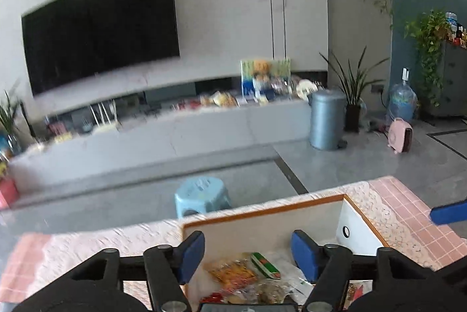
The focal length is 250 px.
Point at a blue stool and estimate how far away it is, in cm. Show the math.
Position in the image: (199, 195)
Edges: (175, 200), (226, 190)
Size in pixels = √((226 − 175)² + (200 − 190)²) = 52 px
Actual size ≈ 24.0 cm
Depth = focal length × actual size ÷ size in pixels = 250 × 24.0 ÷ 52 = 115.4 cm
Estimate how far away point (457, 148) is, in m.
1.668
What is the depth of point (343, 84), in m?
1.854
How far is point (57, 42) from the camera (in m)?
1.134
